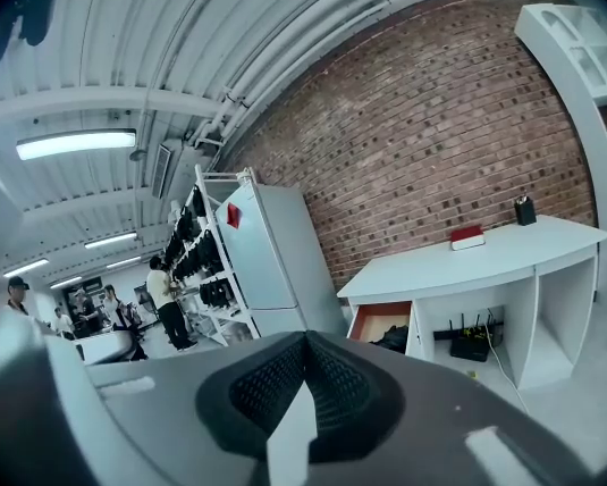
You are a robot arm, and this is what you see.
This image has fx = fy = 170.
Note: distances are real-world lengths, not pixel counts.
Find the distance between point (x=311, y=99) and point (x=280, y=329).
~1.92m.
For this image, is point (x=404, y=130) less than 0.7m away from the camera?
No.
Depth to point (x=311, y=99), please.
~1.27m.
